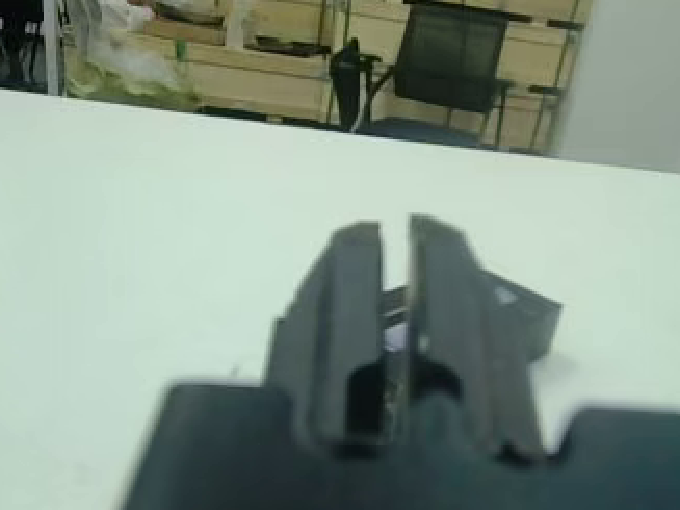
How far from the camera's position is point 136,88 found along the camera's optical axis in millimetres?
2336

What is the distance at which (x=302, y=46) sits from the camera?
2601 millimetres

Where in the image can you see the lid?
(510, 317)

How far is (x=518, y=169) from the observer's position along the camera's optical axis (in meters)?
0.61

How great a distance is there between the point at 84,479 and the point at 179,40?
7.997ft

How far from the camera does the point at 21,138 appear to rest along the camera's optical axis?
514mm

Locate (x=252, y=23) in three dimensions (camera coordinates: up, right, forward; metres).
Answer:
(0.948, -0.355, 2.610)

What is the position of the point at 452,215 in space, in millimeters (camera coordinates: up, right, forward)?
(29, 83, 449)

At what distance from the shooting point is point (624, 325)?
0.31 meters

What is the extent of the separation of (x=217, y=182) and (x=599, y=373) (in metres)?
0.30

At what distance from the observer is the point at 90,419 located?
0.684 feet

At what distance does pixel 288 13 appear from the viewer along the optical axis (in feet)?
8.63

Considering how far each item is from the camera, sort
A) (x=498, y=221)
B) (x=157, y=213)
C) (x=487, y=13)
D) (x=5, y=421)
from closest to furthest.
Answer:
(x=5, y=421) → (x=157, y=213) → (x=498, y=221) → (x=487, y=13)

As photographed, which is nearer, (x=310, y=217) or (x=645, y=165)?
(x=310, y=217)

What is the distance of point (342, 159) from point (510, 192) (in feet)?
0.51

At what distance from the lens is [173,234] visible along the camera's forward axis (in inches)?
14.24

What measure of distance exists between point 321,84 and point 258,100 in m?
0.25

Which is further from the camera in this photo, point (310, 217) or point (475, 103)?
point (475, 103)
